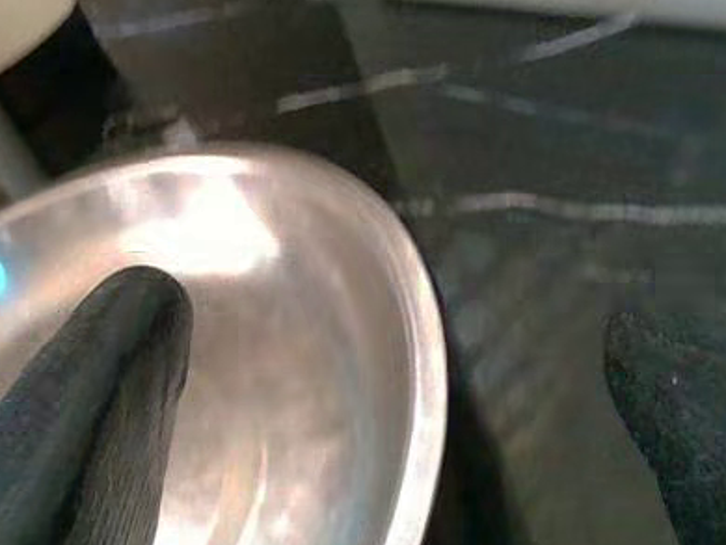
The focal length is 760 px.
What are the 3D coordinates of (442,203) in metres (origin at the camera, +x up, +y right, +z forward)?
(0.019, 0.022, 0.211)

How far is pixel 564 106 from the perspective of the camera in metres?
0.227

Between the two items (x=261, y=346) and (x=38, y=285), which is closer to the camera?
(x=261, y=346)

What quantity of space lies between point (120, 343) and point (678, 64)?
0.200m

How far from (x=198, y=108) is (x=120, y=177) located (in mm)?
115

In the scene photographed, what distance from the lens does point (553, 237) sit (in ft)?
0.617

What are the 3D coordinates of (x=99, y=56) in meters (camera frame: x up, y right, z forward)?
(0.118, -0.144, 0.395)

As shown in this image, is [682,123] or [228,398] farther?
[682,123]

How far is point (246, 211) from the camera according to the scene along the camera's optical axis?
0.191m

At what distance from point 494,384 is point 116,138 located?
22.1 centimetres

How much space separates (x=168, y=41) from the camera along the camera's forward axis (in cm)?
37.7

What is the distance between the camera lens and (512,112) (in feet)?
0.764

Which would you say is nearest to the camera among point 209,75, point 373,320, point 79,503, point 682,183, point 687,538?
point 79,503

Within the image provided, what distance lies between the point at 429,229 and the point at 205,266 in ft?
0.201

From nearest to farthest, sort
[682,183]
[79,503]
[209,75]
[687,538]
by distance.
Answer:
[79,503]
[687,538]
[682,183]
[209,75]

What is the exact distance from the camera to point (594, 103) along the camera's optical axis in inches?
8.81

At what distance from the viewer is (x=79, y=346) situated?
0.076 m

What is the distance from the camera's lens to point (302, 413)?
0.160m

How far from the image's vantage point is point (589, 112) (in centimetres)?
22.1

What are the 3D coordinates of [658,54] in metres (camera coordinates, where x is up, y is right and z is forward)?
(0.065, 0.088, 0.230)

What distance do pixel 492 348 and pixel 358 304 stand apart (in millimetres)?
32

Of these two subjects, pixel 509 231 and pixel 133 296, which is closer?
pixel 133 296

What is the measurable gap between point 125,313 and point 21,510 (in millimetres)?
31
